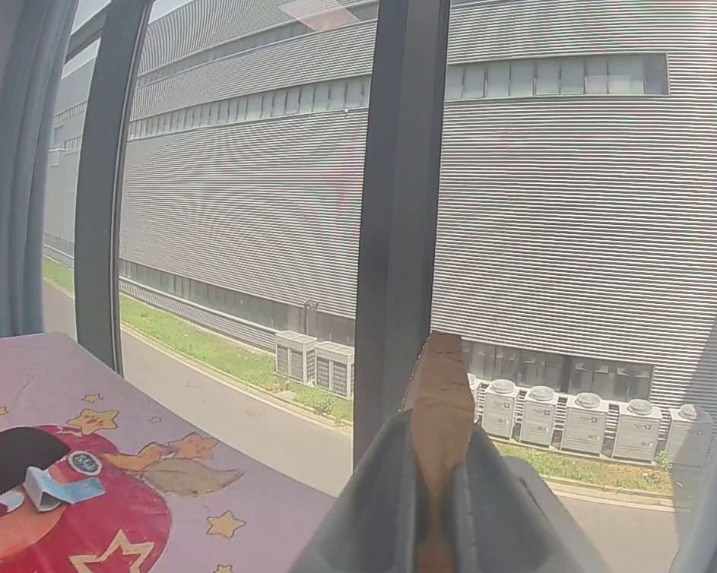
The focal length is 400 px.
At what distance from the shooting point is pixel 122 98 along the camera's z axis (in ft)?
4.788

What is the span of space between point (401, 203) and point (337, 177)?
0.592 ft

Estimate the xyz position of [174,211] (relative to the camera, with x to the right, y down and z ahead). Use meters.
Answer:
(-0.576, -0.214, 1.187)

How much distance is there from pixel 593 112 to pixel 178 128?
118.3 cm

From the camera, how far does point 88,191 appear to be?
1467 millimetres

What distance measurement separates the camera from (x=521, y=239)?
1.848 feet

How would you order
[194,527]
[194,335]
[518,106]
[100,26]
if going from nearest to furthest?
[194,527]
[518,106]
[194,335]
[100,26]

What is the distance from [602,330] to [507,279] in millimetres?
164

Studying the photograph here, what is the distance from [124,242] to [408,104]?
4.375ft

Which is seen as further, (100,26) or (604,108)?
(100,26)

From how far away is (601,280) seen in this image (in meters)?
0.500

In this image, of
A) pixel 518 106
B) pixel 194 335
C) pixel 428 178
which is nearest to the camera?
pixel 518 106

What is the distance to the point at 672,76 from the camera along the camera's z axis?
1.275 ft

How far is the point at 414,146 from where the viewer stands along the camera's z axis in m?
0.647

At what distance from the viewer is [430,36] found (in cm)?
61.7

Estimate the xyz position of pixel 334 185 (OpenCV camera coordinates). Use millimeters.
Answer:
(-50, -199, 777)

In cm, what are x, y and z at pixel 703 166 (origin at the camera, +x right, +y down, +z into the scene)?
(45.9, -14.8, 38.5)

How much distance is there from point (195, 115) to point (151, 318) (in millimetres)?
707

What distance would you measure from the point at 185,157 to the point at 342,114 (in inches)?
24.80

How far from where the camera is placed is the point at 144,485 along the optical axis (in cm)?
44.4

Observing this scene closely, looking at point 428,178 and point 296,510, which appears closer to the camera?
point 296,510

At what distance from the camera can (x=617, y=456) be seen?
1.740 ft

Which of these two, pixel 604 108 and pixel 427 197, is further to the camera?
pixel 427 197
